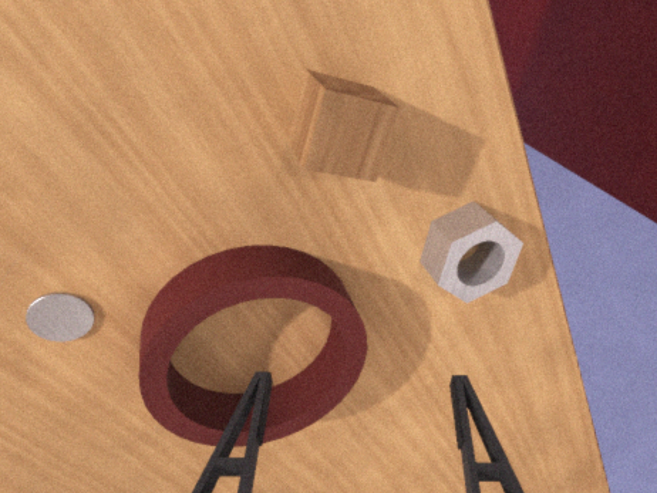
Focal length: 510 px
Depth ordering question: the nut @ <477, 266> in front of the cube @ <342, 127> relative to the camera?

no

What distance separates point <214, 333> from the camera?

234mm

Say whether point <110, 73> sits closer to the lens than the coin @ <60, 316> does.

yes

